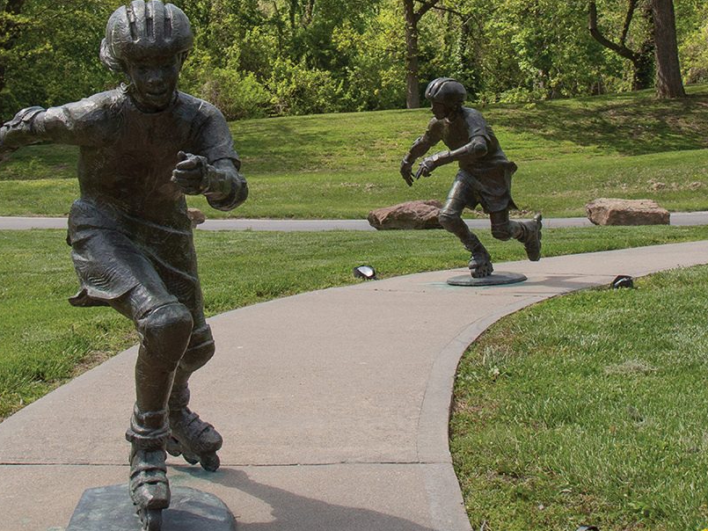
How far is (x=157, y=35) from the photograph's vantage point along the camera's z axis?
3963mm

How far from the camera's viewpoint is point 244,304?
9586mm

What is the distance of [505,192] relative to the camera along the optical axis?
402 inches

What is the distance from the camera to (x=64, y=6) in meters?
34.7

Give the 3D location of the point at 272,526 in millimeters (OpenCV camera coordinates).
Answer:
(-293, 943, 4238)

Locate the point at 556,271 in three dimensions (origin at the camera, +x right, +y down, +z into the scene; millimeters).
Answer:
(1965, 55, 11216)

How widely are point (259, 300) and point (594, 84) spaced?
137 ft

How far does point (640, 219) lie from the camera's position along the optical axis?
1748 centimetres

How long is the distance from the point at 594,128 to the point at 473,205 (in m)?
23.1

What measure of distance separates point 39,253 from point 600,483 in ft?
34.6

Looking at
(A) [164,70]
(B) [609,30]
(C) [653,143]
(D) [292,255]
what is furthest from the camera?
(B) [609,30]

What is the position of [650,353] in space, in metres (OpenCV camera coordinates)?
(1.77, 0.53, 6.84)

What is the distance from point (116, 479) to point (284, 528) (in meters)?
0.96

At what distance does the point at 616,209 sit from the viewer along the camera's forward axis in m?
17.6

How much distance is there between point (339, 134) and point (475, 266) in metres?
24.2

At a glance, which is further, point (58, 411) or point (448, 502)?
point (58, 411)

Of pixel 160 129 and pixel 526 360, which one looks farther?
pixel 526 360

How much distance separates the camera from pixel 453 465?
488cm

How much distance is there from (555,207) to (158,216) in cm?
1837

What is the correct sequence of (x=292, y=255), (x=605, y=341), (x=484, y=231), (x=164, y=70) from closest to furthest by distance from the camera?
1. (x=164, y=70)
2. (x=605, y=341)
3. (x=292, y=255)
4. (x=484, y=231)

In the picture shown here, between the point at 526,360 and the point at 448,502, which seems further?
the point at 526,360

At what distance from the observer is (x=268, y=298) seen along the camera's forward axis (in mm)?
9958

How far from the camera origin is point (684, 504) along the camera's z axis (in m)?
4.14
